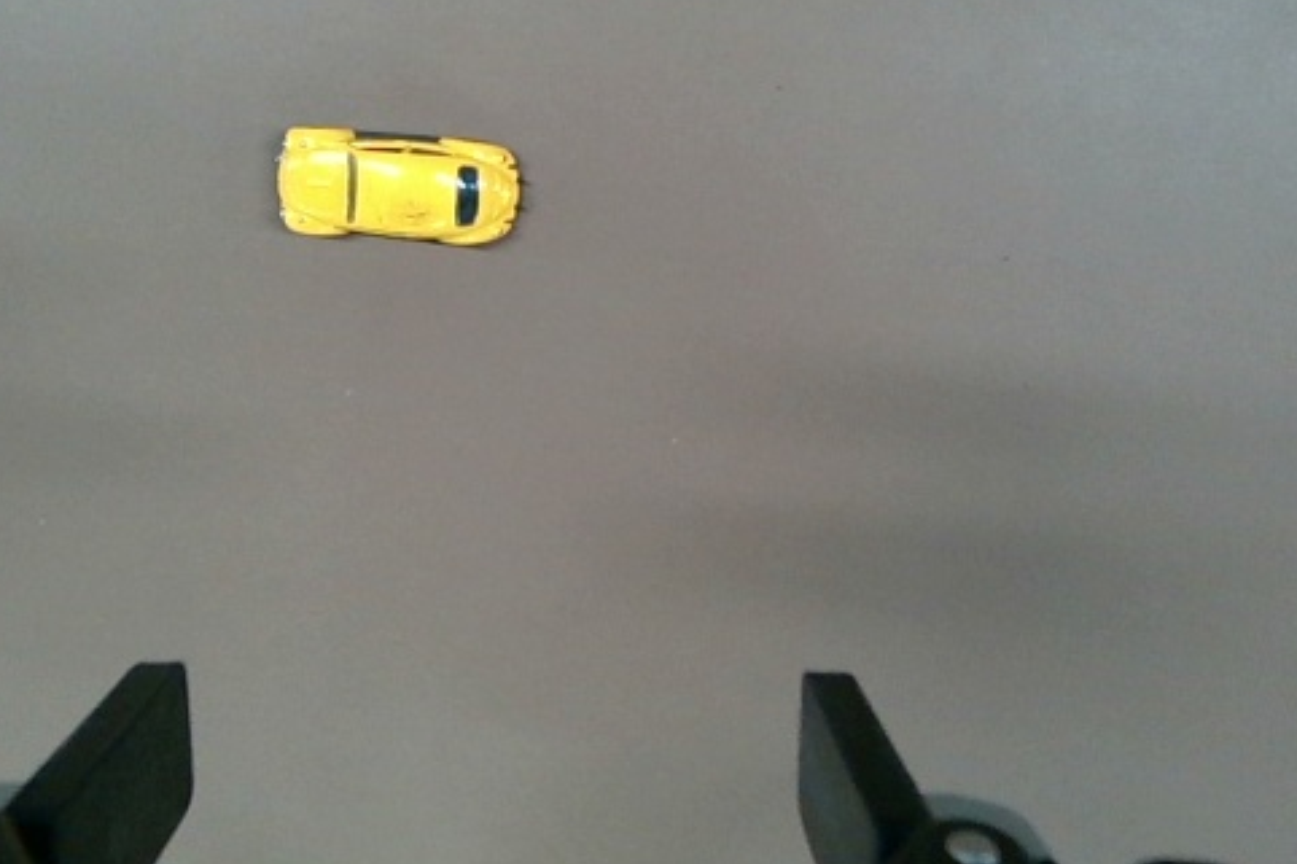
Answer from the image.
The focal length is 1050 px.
how wide would u say the yellow beetle car is
Answer:
43 millimetres
Could you estimate how far the yellow beetle car is from the camera?
Answer:
448 millimetres
How long is the yellow beetle car from one end to the other?
Answer:
107 millimetres
